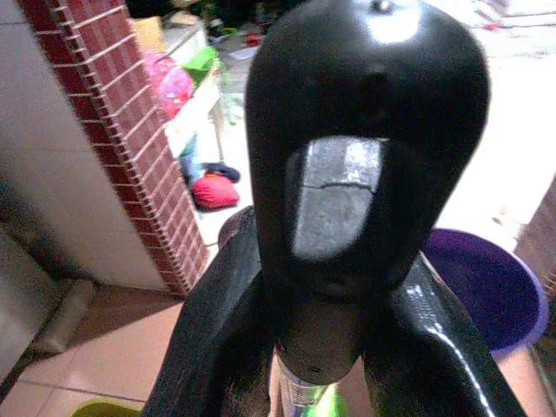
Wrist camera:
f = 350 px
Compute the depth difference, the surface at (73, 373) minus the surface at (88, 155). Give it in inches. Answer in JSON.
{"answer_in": 7.9}
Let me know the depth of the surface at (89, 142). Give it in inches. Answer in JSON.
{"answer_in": 26.0}
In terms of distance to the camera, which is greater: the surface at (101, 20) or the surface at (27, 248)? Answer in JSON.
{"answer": "surface at (27, 248)"}
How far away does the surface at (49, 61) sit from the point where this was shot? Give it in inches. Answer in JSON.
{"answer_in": 21.9}
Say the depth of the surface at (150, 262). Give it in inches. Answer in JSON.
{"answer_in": 36.0}
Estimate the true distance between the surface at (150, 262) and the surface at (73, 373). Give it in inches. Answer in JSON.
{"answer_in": 13.0}
